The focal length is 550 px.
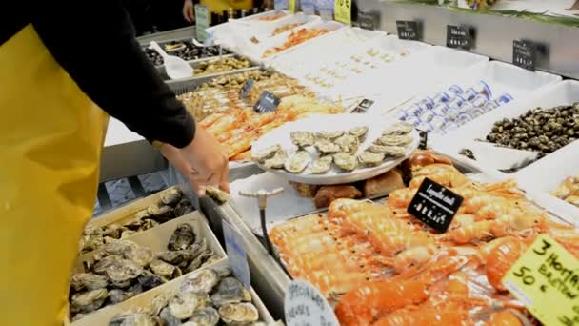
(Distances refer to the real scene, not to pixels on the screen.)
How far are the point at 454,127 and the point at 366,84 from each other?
705 millimetres

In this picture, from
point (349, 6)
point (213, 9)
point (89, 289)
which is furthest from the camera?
point (213, 9)

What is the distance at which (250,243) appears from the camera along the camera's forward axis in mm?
1605

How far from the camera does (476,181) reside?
5.76ft

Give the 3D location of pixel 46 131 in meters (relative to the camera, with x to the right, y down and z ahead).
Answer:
(-0.60, -0.08, 1.34)

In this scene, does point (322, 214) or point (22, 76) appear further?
point (322, 214)

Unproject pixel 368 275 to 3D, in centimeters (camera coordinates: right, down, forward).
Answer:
(20, 28, 139)

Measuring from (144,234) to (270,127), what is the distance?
0.77 meters

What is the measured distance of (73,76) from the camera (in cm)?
119

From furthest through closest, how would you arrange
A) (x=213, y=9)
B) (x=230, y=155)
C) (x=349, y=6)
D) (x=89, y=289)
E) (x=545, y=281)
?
(x=213, y=9)
(x=349, y=6)
(x=230, y=155)
(x=89, y=289)
(x=545, y=281)

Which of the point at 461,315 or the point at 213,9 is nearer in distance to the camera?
the point at 461,315

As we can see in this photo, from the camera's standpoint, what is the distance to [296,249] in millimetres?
1510

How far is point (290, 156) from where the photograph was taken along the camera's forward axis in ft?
6.22

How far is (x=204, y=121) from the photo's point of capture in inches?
104

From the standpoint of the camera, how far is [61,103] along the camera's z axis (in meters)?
1.34

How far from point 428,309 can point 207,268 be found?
0.71m

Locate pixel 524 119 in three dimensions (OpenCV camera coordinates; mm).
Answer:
(953, -176, 2221)

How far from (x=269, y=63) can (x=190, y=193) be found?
62.4 inches

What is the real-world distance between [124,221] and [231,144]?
54 centimetres

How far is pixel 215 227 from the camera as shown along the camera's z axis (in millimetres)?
1997

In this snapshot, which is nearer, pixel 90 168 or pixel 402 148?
pixel 90 168

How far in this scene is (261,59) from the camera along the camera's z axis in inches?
145

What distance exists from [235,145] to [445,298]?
4.20 feet
